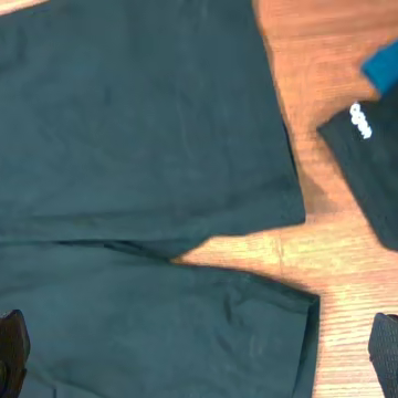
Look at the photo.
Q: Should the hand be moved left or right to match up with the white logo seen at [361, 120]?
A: right
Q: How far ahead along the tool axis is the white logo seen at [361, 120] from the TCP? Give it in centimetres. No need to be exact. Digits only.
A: 21
